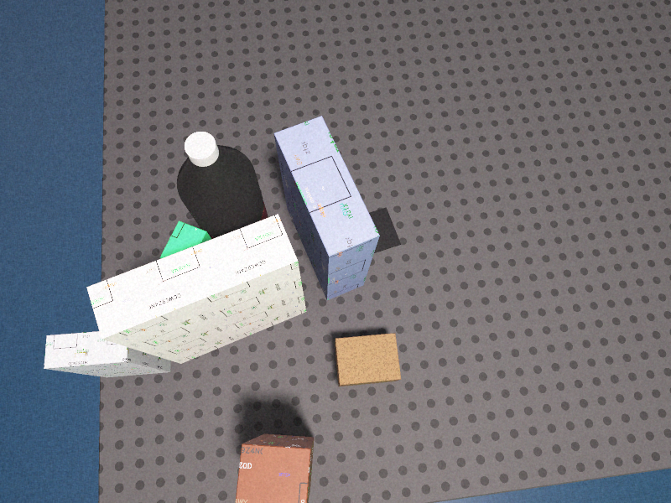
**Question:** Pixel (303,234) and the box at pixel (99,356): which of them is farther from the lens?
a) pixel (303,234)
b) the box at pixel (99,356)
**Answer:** a)

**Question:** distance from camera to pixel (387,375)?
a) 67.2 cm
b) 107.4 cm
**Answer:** a)

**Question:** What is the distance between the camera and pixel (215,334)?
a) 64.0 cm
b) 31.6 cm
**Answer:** a)

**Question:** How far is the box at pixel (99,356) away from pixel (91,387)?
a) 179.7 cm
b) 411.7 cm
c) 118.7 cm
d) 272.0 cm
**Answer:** c)

